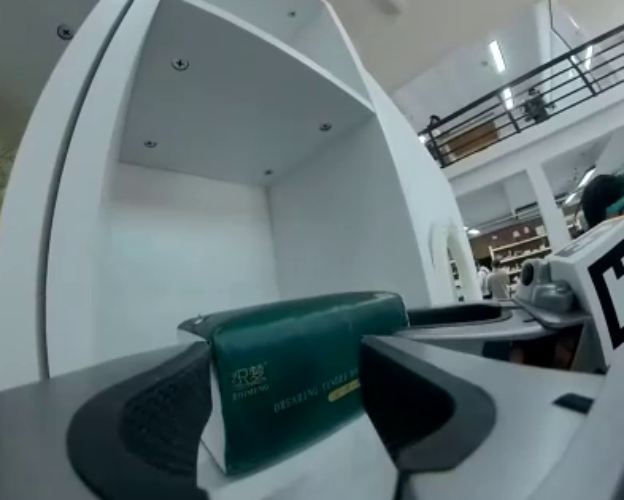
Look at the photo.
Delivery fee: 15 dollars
How far is the pack @ (291, 373) to the point at (413, 26)?
251.8in
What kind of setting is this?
Large indoor space with a balcony
What is the distance between the camera and the point at (77, 237)?
2.3in
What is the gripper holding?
It is holding a dark green pack with gold lettering.
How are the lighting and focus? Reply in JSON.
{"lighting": "indoor, adequate", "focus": "slightly soft"}
Which one is less deep in the scene, the point at (240, 35) or the pack @ (291, 373)?
the pack @ (291, 373)
Compare the depth of the point at (126, 259) and the point at (413, 26). Which is farther?
the point at (413, 26)
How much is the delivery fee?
15 dollars
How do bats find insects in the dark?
Many bats use echolocation, listening for echoes of their calls.
